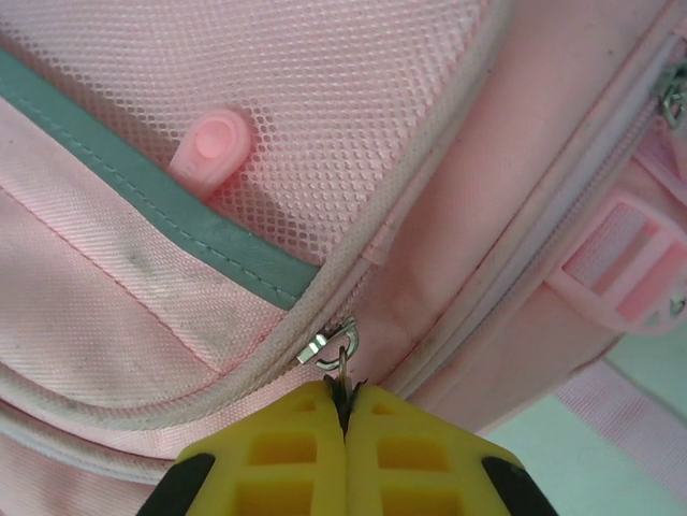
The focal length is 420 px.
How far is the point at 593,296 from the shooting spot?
11.7 centimetres

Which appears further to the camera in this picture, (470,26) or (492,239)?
(492,239)

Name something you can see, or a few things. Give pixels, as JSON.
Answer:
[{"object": "mesh pocket", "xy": [354, 118]}]

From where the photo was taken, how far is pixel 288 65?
8.7 cm

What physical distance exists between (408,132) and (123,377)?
7.7 centimetres

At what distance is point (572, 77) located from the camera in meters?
0.095

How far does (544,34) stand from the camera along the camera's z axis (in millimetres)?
95

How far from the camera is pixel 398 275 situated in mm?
103

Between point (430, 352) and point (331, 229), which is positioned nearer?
point (331, 229)

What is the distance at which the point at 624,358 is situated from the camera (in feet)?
0.584

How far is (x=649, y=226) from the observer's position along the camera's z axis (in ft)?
0.366

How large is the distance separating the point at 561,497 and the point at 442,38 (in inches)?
7.58

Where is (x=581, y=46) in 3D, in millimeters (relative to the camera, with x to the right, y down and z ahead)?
(55, -48, 95)

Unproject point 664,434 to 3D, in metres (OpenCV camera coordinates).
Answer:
(0.137, 0.075, 0.175)

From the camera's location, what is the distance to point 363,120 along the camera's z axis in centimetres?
8.2

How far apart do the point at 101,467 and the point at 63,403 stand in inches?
1.27

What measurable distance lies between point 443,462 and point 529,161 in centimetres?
6.9

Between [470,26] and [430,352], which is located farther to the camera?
[430,352]
